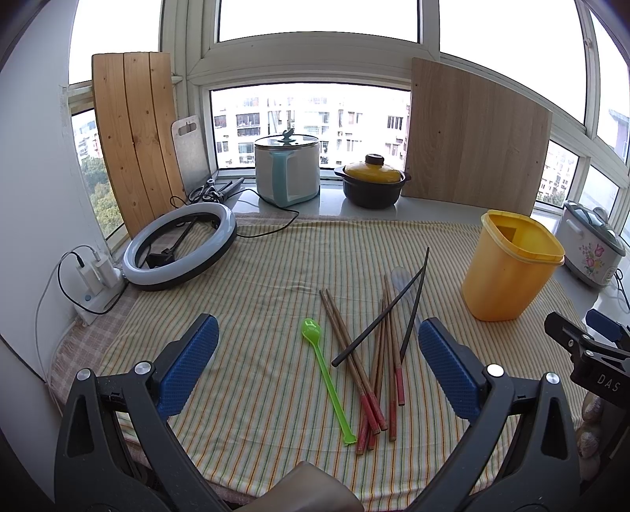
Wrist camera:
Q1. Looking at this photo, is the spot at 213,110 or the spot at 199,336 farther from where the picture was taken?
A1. the spot at 213,110

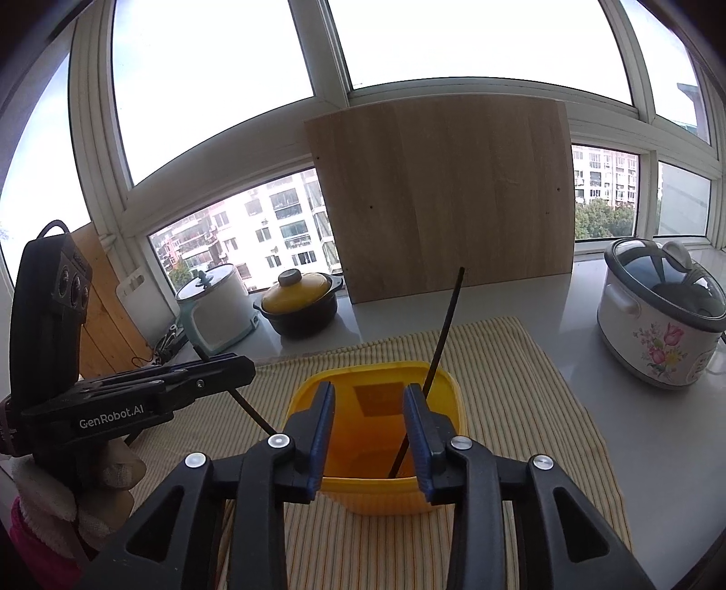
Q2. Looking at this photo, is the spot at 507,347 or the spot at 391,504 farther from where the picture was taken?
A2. the spot at 507,347

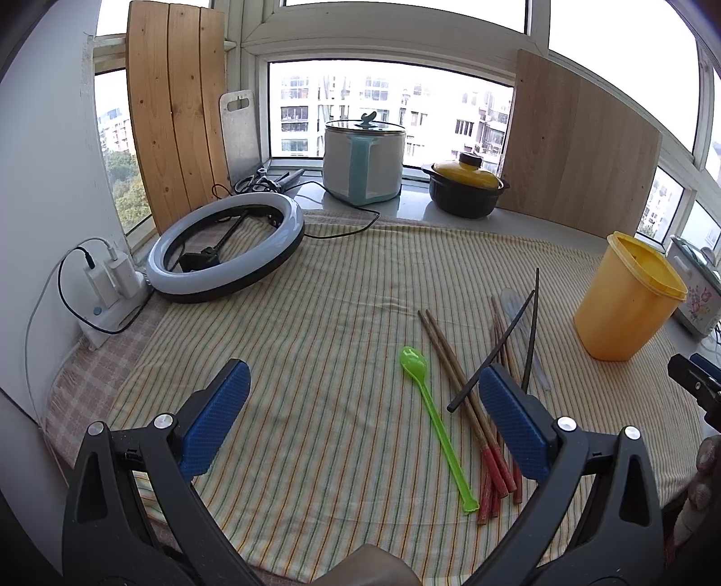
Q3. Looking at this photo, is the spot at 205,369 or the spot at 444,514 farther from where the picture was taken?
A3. the spot at 205,369

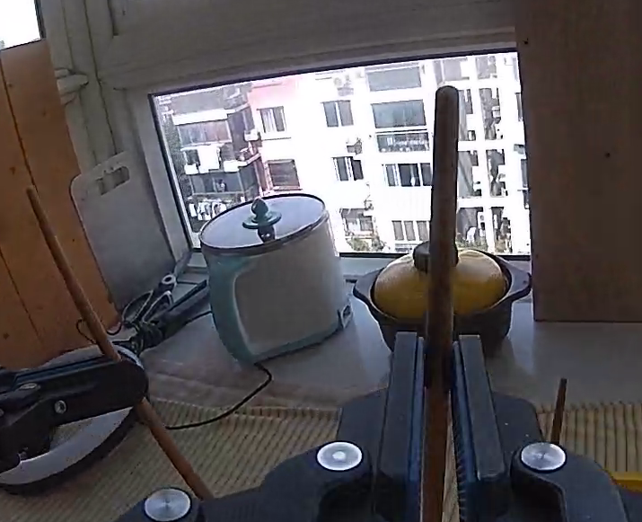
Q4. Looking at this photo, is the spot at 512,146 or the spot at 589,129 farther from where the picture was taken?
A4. the spot at 512,146

